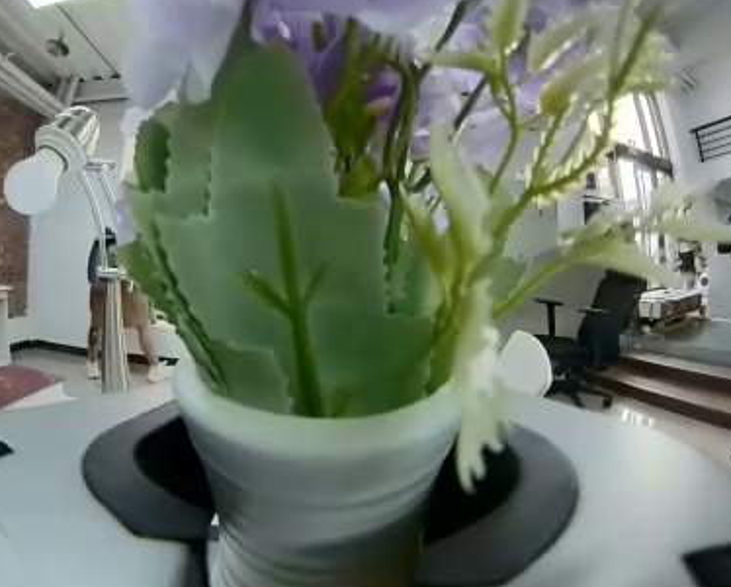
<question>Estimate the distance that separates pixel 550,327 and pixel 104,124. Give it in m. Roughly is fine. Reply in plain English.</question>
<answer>Straight-line distance, pixel 550,327 to pixel 104,124: 4.6 m.</answer>
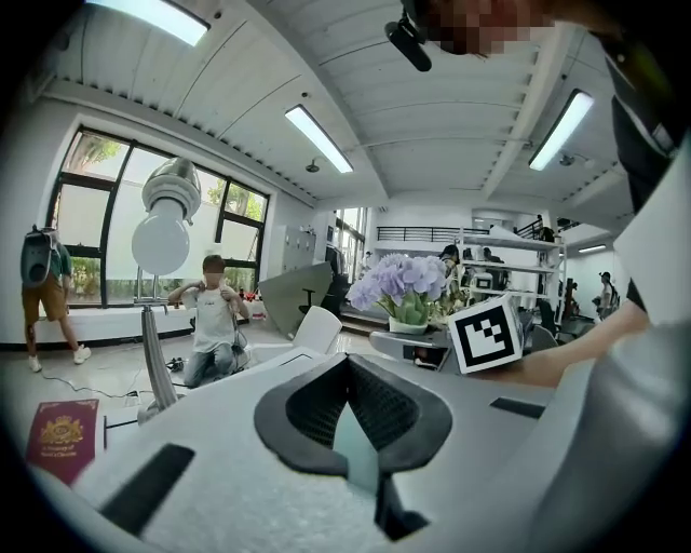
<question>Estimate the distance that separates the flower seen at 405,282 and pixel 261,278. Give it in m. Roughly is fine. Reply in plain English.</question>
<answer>Straight-line distance, the flower seen at 405,282 to pixel 261,278: 3.3 m.</answer>
